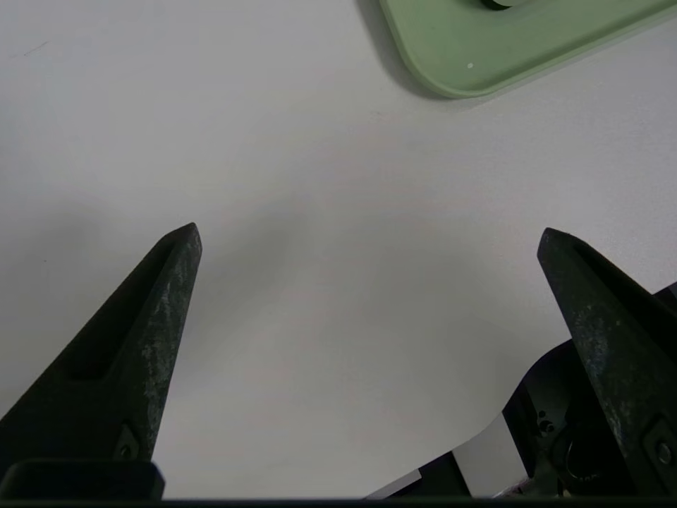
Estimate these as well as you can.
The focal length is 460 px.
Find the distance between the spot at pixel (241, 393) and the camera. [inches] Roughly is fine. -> Around 9 inches
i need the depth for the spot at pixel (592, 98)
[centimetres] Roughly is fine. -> Around 24 centimetres
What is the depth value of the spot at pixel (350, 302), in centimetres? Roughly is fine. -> Around 23 centimetres
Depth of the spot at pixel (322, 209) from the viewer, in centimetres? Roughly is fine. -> Around 22 centimetres
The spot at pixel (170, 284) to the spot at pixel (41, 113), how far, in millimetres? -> Around 149 millimetres
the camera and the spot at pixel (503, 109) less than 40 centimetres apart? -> Yes
